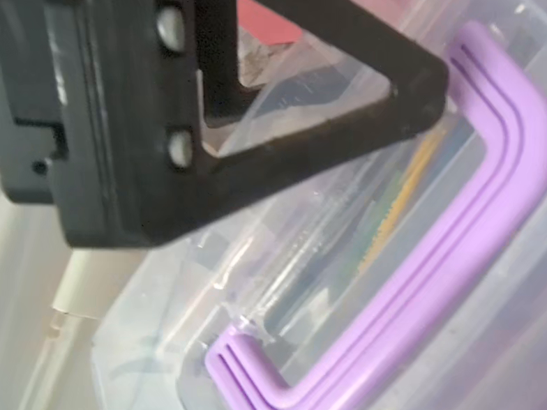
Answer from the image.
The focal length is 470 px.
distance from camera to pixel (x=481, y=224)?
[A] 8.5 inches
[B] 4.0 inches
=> B
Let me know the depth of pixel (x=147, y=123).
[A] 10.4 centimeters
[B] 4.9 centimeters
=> A
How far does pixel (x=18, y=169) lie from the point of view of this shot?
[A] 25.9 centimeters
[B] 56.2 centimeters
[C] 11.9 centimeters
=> C
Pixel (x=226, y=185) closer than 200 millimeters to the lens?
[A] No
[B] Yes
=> B
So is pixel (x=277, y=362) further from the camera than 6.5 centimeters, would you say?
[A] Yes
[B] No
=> A
